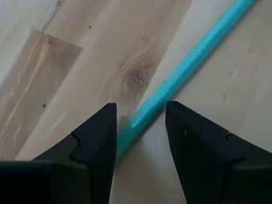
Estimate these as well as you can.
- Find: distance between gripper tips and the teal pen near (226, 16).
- about 6.2 cm
